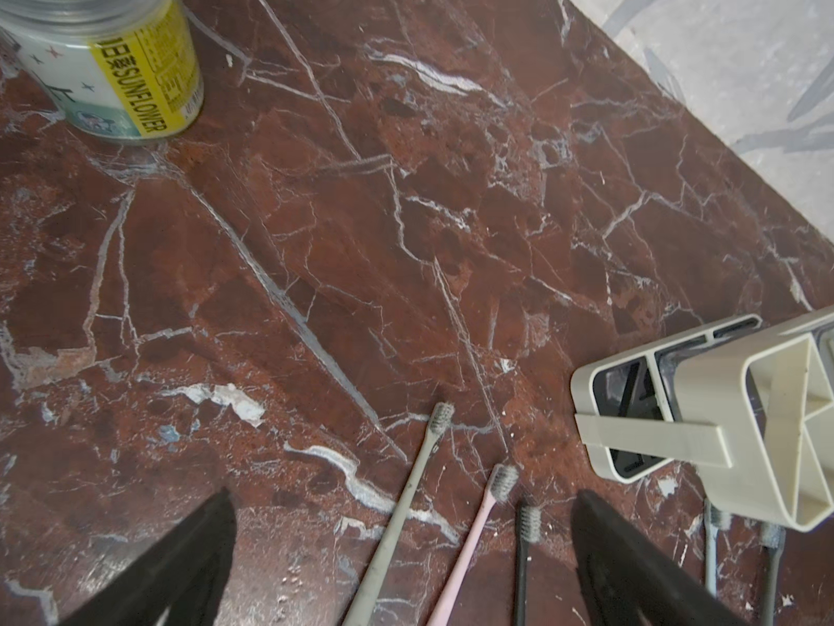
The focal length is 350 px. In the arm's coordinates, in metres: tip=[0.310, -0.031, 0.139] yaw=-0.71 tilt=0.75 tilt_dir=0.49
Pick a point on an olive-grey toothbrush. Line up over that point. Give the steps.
Olive-grey toothbrush: pixel (406, 504)
Where the gripper would land: (332, 445)
Error right in the image ≈ 0.046 m
Error up in the image ≈ -0.034 m
Image right, in the arm's axes = (cos(yaw), sin(yaw)) = (cos(-0.71), sin(-0.71)) = (0.758, -0.652)
Image up, in the arm's axes = (-sin(yaw), cos(yaw)) = (0.652, 0.758)
Move = error right × image right + error up × image up = 0.046 × (0.758, -0.652) + (-0.034) × (0.652, 0.758) = (0.013, -0.056) m
Target = tip + move = (0.310, -0.031) + (0.013, -0.056) = (0.323, -0.087) m
Distance to move = √(0.013² + (-0.056)²) = 0.057 m
Lined up before moving (within 0.02 m)? 0.057 ≥ 0.02, so no
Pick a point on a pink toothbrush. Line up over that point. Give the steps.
Pink toothbrush: pixel (471, 541)
Where the gripper would land: (332, 445)
Error right in the image ≈ 0.092 m
Error up in the image ≈ -0.059 m
Image right, in the arm's axes = (cos(yaw), sin(yaw)) = (cos(-0.71), sin(-0.71)) = (0.758, -0.652)
Image up, in the arm's axes = (-sin(yaw), cos(yaw)) = (0.652, 0.758)
Move = error right × image right + error up × image up = 0.092 × (0.758, -0.652) + (-0.059) × (0.652, 0.758) = (0.031, -0.105) m
Target = tip + move = (0.310, -0.031) + (0.031, -0.105) = (0.341, -0.136) m
Distance to move = √(0.031² + (-0.105)²) = 0.109 m
Lined up before moving (within 0.02 m)? 0.109 ≥ 0.02, so no
